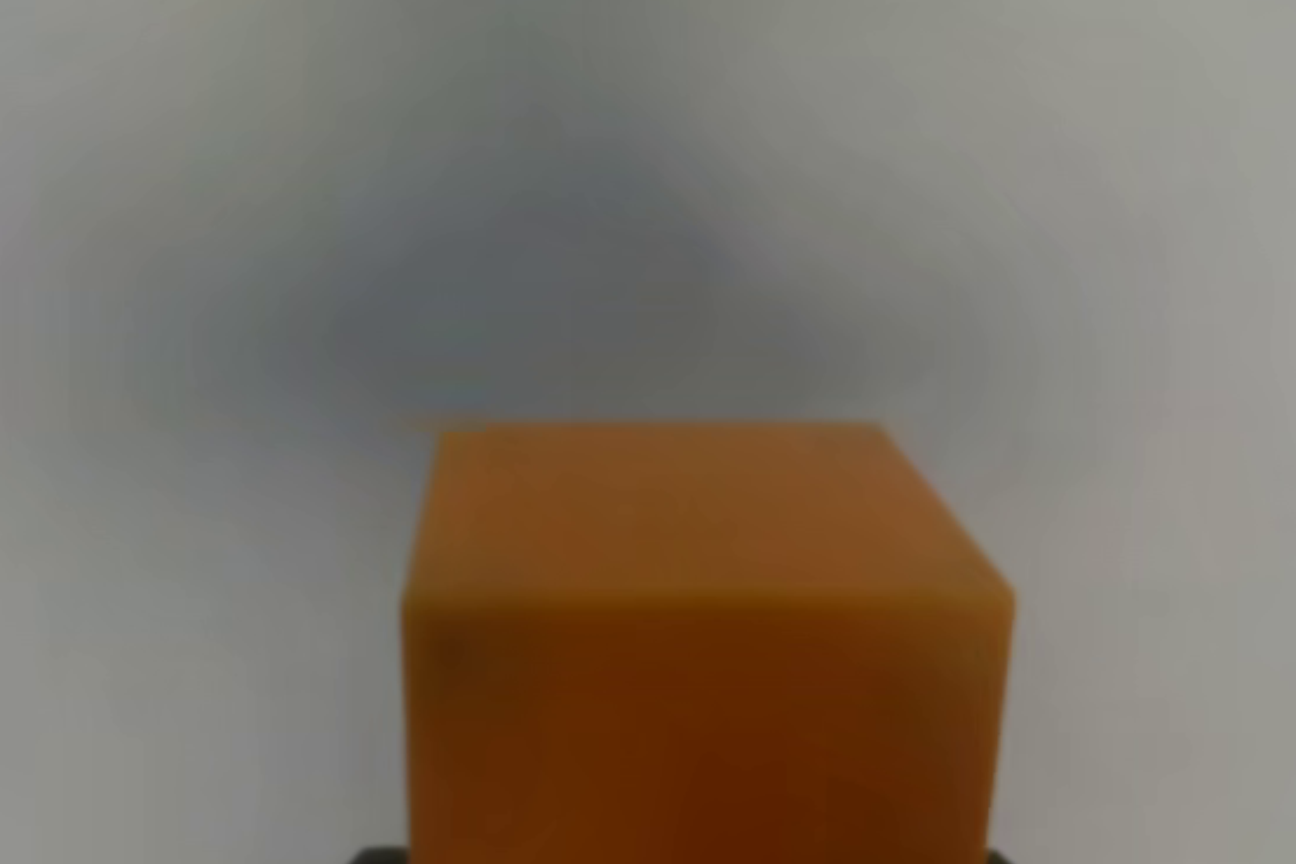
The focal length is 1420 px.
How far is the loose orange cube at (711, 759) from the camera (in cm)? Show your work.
Physical size ~ 3.9 cm
Edges: (408, 765), (997, 755)
Size in pixels = sqrt((997 - 408)**2 + (765 - 755)**2) = 589 px
Distance = focal length * physical size / size in pixels = 1420 * 3.9 / 589 = 9.4 cm
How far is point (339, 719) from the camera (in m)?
0.18
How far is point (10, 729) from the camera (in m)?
0.19
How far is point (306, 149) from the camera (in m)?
0.16
